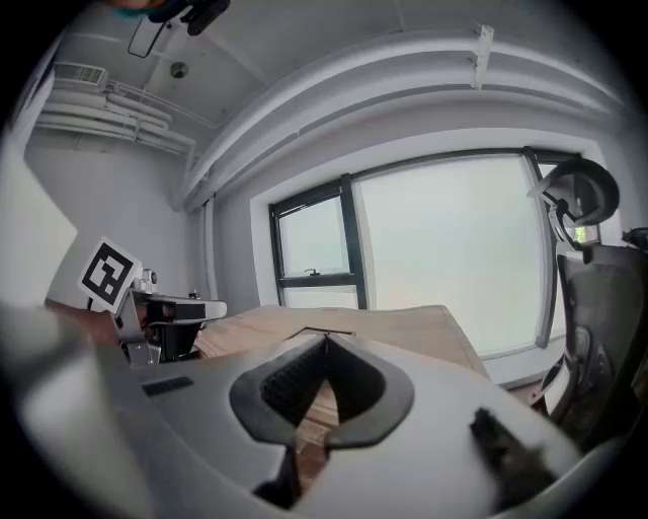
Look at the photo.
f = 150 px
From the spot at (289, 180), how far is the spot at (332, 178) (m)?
0.39

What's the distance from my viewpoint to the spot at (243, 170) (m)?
1.29

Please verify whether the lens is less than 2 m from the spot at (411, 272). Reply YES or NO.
YES

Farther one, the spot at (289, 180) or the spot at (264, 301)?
spot at (264, 301)

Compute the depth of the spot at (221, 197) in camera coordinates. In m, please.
1.69

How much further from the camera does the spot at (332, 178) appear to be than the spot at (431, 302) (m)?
0.25

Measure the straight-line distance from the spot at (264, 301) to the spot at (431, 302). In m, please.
1.53

